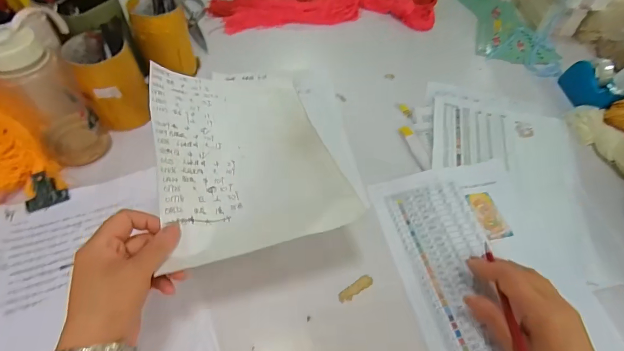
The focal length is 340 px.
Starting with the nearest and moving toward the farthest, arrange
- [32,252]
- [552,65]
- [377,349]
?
[377,349]
[32,252]
[552,65]

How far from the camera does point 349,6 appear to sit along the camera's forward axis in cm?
73.1

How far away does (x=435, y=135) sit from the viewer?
0.531 m

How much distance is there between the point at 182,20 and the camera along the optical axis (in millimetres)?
543

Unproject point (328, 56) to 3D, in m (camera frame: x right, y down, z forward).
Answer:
(0.033, -0.237, 0.667)

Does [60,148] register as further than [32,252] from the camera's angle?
Yes

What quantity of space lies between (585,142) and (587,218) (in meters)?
0.157

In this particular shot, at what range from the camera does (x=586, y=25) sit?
69.6 cm

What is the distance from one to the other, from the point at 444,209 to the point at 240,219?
268mm

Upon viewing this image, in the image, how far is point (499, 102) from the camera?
0.597 metres

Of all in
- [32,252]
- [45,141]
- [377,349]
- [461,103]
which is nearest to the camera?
[377,349]

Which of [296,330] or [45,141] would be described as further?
[45,141]

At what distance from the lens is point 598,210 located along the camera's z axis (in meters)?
0.468

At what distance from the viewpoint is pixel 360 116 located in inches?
22.38

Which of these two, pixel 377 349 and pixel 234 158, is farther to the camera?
pixel 234 158

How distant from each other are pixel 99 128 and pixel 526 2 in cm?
90.9

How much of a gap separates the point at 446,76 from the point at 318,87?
0.793 feet

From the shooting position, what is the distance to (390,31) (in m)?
0.707

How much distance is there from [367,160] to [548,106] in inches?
13.88

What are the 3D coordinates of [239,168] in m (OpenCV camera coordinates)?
(-0.090, -0.008, 0.417)

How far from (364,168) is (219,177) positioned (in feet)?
0.701

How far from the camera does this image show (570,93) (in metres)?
0.604

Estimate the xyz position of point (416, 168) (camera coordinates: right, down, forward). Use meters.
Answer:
(0.154, -0.010, 0.497)
